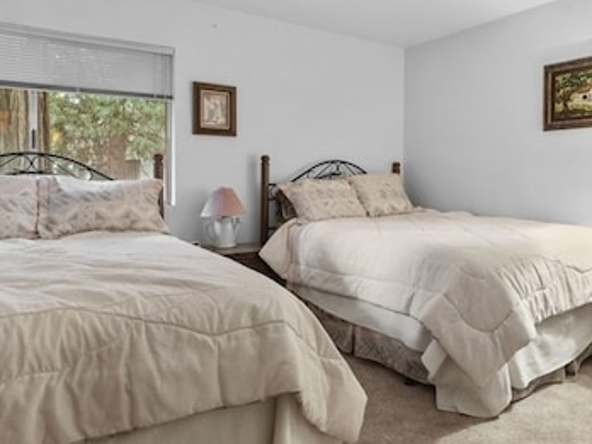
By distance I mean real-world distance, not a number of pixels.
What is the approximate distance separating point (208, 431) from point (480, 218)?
262 centimetres

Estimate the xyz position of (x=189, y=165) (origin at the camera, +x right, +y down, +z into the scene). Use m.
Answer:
(-0.76, -0.42, 3.45)

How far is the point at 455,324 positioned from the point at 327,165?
7.65 ft

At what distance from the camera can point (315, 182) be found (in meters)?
3.55

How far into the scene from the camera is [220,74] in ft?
11.5

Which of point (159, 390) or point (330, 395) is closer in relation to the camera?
point (159, 390)

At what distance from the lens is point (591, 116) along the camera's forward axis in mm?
2991

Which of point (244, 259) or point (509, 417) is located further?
point (244, 259)

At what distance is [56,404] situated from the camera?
1.12m

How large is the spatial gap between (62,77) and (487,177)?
3.21m

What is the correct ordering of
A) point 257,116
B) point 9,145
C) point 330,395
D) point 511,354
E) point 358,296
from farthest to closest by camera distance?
point 257,116 → point 9,145 → point 358,296 → point 511,354 → point 330,395

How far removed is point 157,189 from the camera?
2.85 metres

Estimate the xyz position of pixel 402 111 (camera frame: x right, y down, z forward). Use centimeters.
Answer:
(107, -110, 449)

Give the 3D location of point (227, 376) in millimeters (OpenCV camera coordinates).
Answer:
(-178, 411, 1298)

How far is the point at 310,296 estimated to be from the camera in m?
3.02

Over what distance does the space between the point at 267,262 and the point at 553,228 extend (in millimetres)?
1836

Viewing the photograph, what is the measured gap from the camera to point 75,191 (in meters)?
2.62

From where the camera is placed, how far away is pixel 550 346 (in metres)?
2.27

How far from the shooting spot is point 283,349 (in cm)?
134

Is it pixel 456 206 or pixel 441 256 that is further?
pixel 456 206

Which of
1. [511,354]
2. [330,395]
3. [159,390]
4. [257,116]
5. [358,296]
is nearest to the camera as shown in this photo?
[159,390]

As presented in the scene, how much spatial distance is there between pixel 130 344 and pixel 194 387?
7.8 inches

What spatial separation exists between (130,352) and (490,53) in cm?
357
